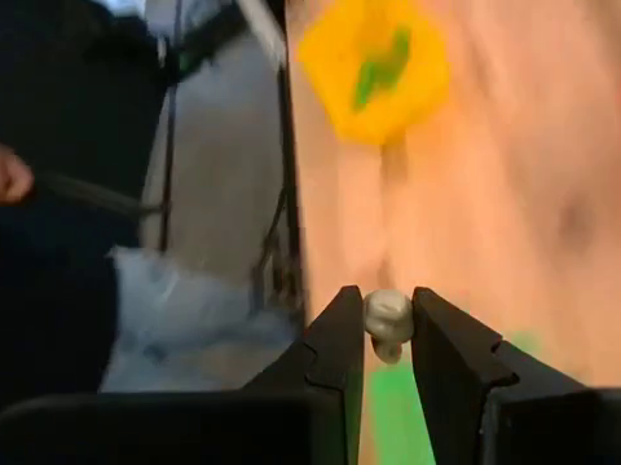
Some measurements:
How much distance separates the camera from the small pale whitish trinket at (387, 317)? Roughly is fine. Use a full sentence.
Along the camera's viewing axis, the small pale whitish trinket at (387, 317) is 0.10m out.

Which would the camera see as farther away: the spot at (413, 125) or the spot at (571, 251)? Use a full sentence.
For the spot at (413, 125) versus the spot at (571, 251), the deeper object is the spot at (413, 125).

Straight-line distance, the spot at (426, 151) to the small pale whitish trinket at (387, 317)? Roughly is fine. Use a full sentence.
As the crow flies, the spot at (426, 151) to the small pale whitish trinket at (387, 317) is 0.31m.

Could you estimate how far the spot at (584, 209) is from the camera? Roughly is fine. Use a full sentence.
Relative to the camera, the spot at (584, 209) sits at a depth of 0.28m.

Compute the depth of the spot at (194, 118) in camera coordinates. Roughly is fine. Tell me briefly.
The depth at the spot at (194, 118) is 2.08m.

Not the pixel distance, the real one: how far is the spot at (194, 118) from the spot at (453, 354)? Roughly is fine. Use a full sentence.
Going straight from the spot at (194, 118) to the spot at (453, 354) covers 2.16m.

